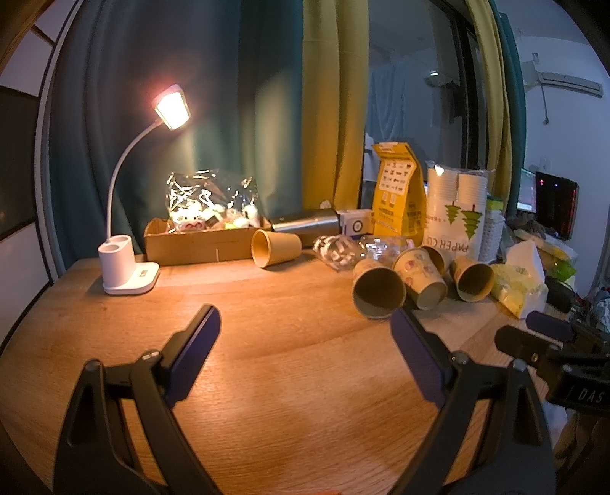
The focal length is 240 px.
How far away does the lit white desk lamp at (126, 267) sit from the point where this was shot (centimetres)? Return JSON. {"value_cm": 29.9}
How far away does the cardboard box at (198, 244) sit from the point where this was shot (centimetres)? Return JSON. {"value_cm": 40.8}
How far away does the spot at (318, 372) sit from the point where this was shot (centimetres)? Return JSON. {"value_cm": 20.5}
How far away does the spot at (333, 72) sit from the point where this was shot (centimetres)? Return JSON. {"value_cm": 41.3}
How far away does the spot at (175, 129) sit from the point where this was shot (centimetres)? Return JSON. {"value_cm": 35.9}
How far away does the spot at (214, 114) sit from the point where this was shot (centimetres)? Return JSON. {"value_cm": 43.3}
